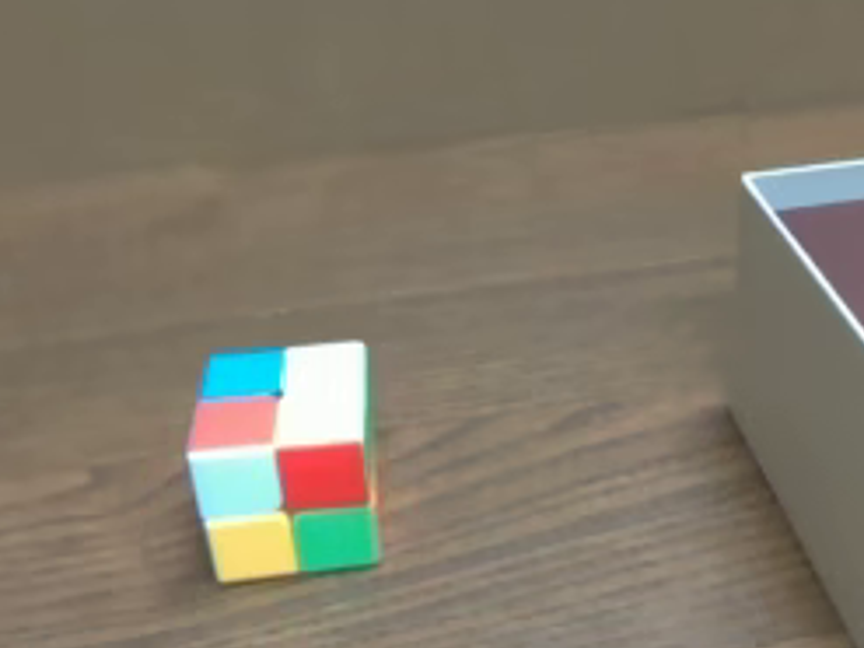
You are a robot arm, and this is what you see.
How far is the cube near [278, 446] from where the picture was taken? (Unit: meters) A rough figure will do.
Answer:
0.32
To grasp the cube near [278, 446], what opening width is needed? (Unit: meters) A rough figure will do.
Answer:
0.05
